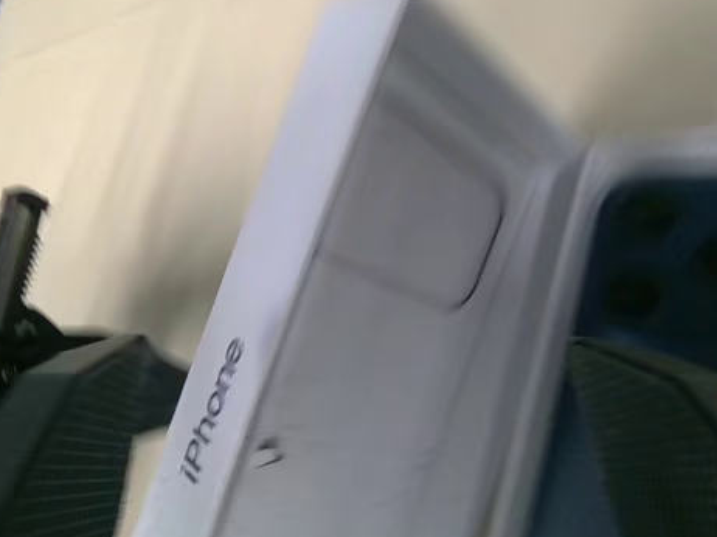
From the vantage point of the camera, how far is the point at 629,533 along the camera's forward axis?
83 mm

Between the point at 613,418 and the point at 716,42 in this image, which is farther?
the point at 716,42

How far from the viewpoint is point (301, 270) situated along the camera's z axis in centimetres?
10.8

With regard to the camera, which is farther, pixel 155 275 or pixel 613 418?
pixel 155 275

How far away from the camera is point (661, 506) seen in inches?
2.94

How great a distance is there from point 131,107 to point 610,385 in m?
0.34

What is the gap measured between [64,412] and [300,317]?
4.9cm

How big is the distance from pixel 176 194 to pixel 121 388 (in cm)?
23.6

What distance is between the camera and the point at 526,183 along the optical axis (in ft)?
0.51

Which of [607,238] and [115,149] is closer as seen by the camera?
[607,238]

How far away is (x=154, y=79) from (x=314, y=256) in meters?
0.29

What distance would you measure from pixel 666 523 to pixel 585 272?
3.16 inches

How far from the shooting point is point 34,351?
7.73 inches

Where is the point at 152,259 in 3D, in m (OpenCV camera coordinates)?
(-0.105, -0.004, 0.304)

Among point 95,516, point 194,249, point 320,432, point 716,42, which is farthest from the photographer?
point 194,249

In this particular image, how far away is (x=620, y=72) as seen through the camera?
171 mm

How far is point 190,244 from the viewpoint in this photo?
287 millimetres

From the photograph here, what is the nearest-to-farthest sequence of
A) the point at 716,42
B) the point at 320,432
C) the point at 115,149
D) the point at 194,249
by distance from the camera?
the point at 320,432 < the point at 716,42 < the point at 194,249 < the point at 115,149

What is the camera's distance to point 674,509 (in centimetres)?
7.2

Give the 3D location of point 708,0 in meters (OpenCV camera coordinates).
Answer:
(0.088, -0.067, 0.165)

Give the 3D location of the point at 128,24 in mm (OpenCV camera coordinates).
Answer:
(-150, -160, 393)

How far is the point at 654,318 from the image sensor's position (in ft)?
0.45
